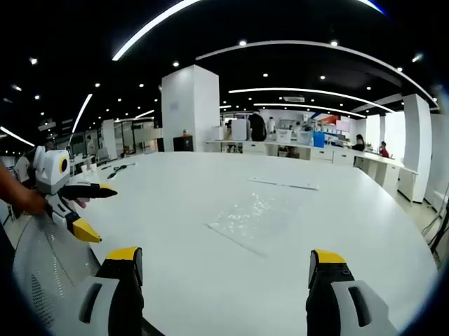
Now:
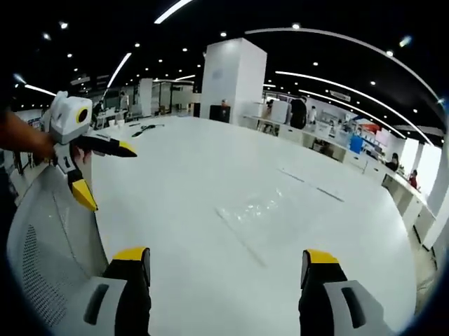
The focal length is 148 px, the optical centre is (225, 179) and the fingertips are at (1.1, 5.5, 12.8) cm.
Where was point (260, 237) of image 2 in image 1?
[253, 236]
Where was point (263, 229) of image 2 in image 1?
[254, 230]
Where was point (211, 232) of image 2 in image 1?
[208, 243]
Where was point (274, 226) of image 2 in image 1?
[262, 224]
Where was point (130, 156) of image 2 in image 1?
[112, 195]
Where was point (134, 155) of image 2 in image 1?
[115, 193]
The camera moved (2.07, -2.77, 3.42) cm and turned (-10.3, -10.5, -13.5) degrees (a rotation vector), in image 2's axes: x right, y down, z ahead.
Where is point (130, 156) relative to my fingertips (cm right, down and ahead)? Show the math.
Match in image 1: (112, 195)
Lens distortion: too large to triangulate
Depth by eye ≈ 25.4 cm
Right of the camera ≈ -19.5 cm
Down from the camera ≈ -4.7 cm
From the fingertips = (right, down, depth) - fingertips = (-19.5, -4.7, 25.4) - (1.1, 5.5, 12.8) = (-20.6, -10.2, 12.6) cm
Between the fingers? no
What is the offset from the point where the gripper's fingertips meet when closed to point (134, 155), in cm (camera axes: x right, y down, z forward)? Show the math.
Match in image 1: (115, 193)
Lens distortion: too large to triangulate
Depth by eye ≈ 26.1 cm
Right of the camera ≈ -18.9 cm
Down from the camera ≈ -4.9 cm
From the fingertips = (right, down, depth) - fingertips = (-18.9, -4.9, 26.1) - (1.1, 5.5, 12.8) = (-20.0, -10.4, 13.3) cm
Between the fingers? no
